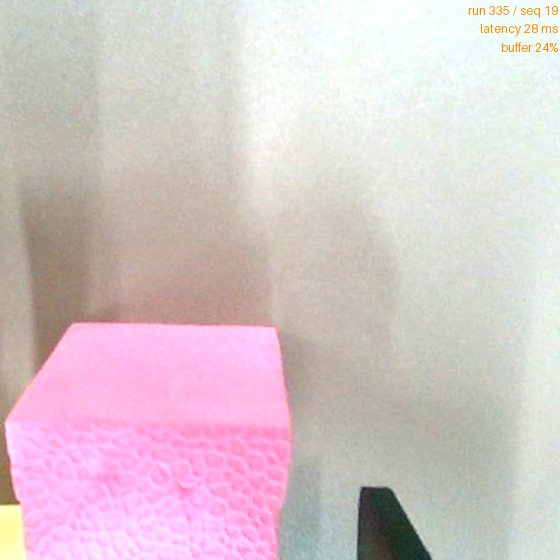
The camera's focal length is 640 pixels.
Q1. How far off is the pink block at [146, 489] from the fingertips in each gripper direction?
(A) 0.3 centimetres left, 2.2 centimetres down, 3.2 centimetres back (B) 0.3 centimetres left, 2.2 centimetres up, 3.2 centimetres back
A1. B

